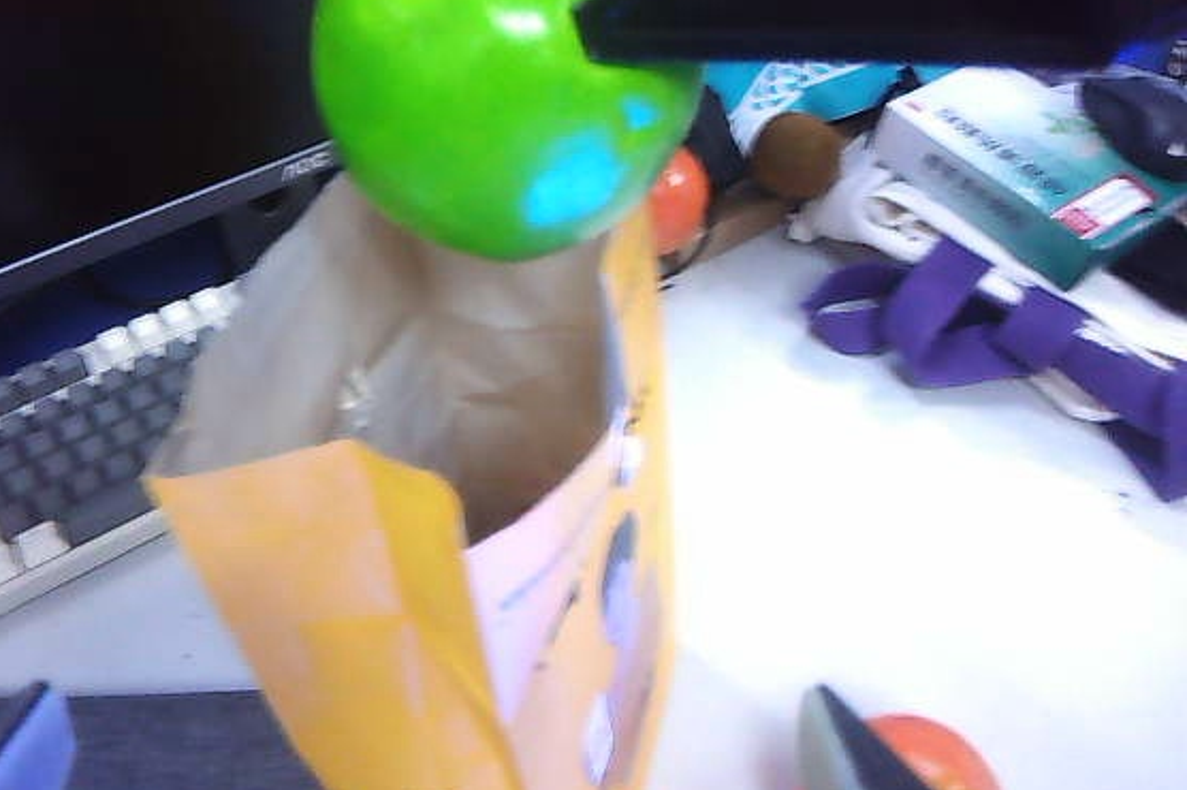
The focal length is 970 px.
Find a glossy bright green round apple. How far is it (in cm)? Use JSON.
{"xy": [483, 52], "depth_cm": 17.2}
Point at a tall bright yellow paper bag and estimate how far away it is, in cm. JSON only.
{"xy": [398, 650], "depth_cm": 25.4}
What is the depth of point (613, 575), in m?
0.291
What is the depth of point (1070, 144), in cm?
57.1
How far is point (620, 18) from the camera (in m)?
0.167
